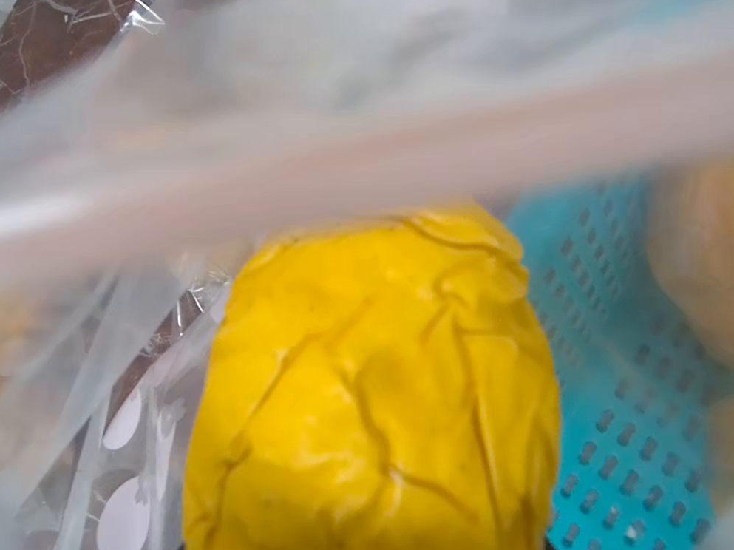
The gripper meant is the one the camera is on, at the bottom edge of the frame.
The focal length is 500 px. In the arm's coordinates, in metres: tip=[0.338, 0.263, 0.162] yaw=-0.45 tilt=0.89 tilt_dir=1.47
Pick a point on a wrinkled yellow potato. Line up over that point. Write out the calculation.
Wrinkled yellow potato: pixel (372, 440)
Going straight down, the gripper lands at: (364, 533)
Offset right in the picture ~ 0.015 m
Offset up in the picture ~ 0.015 m
Picture right, in the arm's axes = (cos(yaw), sin(yaw)) = (cos(-0.45), sin(-0.45)) = (0.900, -0.435)
Picture up, in the arm's axes = (-sin(yaw), cos(yaw)) = (0.435, 0.900)
Move = offset right * picture right + offset up * picture up = 0.015 * (0.900, -0.435) + 0.015 * (0.435, 0.900) = (0.020, 0.007) m
Goal = tip + move = (0.338, 0.263) + (0.020, 0.007) = (0.358, 0.270) m
Distance to move = sqrt(0.020**2 + 0.007**2) = 0.021 m
Already lined up (within 0.02 m)? 0.021 >= 0.02, so no
